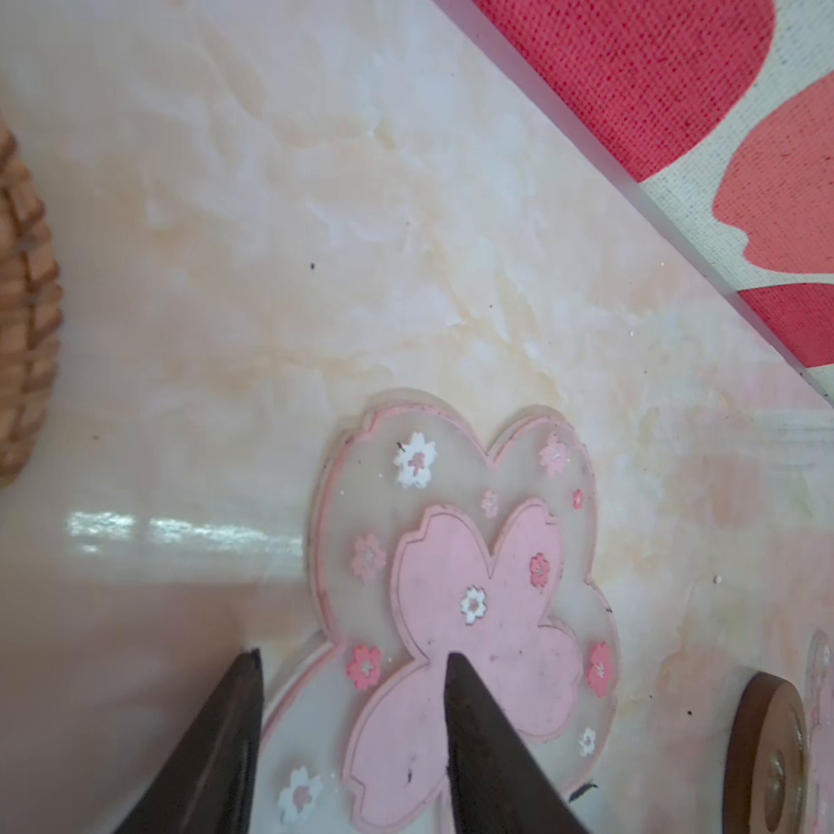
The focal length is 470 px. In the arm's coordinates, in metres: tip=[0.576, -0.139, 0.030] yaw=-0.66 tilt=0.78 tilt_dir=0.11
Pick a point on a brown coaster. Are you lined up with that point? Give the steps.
Brown coaster: pixel (766, 748)
Where the gripper would land if it went straight down: (316, 646)
Offset right in the image ~ 0.280 m
Offset up in the image ~ -0.117 m
Image right, in the arm's axes = (cos(yaw), sin(yaw)) = (cos(-0.66), sin(-0.66)) = (0.790, -0.613)
Image up, in the arm's axes = (-sin(yaw), cos(yaw)) = (0.613, 0.790)
Move = offset right * image right + offset up * image up = 0.280 * (0.790, -0.613) + (-0.117) * (0.613, 0.790) = (0.149, -0.264) m
Target = tip + move = (0.576, -0.139) + (0.149, -0.264) = (0.725, -0.403) m
Length of the move = sqrt(0.149**2 + (-0.264)**2) = 0.303 m
Lined up (within 0.02 m)? 0.303 >= 0.02, so no
